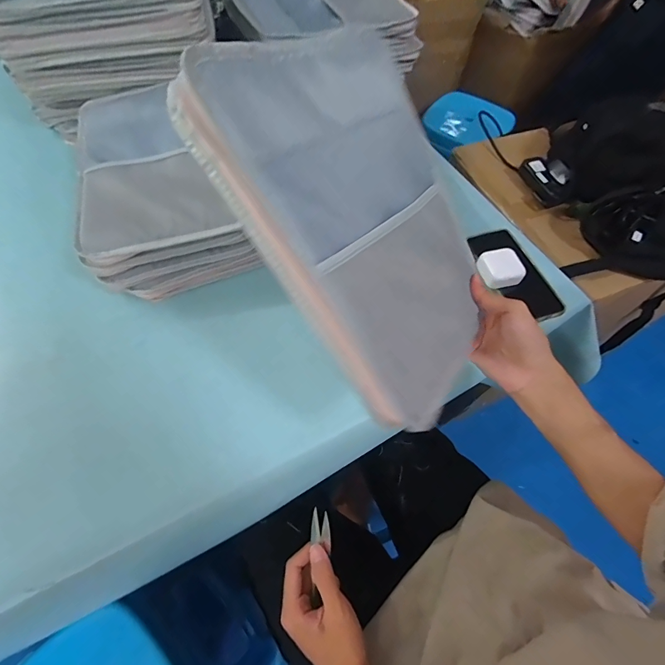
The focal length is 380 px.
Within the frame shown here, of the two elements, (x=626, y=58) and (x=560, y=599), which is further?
(x=626, y=58)

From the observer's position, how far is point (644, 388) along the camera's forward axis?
1210mm

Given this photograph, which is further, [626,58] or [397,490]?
[626,58]

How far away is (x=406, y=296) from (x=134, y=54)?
0.60 m

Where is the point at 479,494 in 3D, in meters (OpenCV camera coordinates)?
(0.210, 0.232, 0.539)

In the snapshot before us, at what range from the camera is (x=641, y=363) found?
1.20m

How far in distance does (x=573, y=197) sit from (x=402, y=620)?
0.75 meters

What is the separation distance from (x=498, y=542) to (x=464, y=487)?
106 mm

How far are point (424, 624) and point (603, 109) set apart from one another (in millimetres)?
879

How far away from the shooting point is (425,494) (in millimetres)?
590

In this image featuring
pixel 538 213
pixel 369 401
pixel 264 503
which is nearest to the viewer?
pixel 369 401

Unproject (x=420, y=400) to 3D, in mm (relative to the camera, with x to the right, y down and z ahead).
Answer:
(72, 56, 310)

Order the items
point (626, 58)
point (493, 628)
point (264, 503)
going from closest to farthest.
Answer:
point (493, 628) → point (264, 503) → point (626, 58)

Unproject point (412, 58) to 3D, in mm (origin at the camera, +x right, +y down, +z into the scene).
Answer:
(159, -544, 748)

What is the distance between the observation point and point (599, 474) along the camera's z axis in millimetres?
396

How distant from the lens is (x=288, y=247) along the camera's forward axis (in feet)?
0.89

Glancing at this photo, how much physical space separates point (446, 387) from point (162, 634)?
1.959 feet

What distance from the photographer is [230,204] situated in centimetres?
26.8

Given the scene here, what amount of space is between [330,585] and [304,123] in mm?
436

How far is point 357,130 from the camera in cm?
32.8

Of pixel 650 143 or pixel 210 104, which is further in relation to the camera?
pixel 650 143

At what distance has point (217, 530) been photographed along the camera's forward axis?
0.53 m

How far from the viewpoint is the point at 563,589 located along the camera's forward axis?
1.525ft
